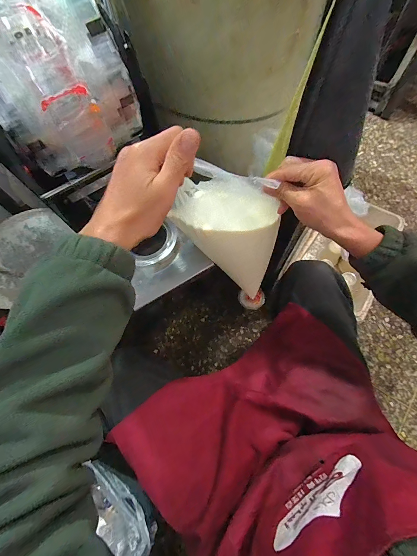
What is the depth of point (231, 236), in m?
0.390
